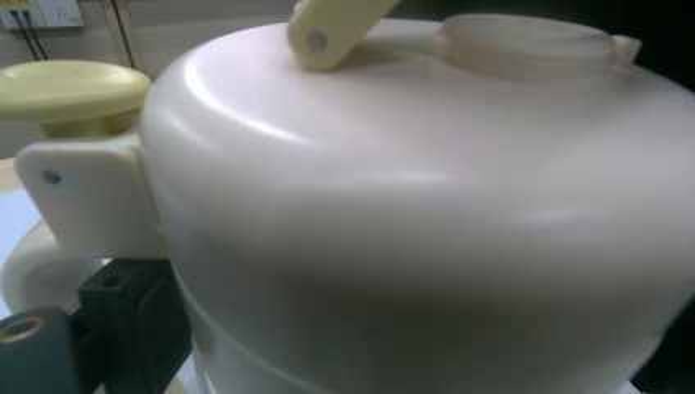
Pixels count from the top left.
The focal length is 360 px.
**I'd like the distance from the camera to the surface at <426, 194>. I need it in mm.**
42 millimeters

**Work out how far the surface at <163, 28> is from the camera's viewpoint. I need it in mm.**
1157 millimeters

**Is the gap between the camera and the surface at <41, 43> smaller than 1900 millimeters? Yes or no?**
yes

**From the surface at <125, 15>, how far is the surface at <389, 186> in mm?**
1362 millimeters

